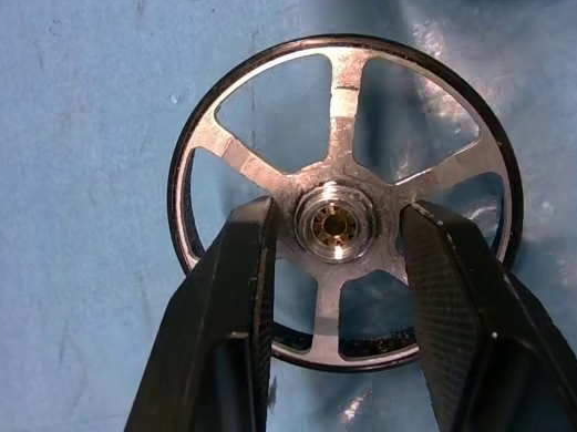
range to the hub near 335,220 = 108 millimeters
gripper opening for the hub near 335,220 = 19 millimeters
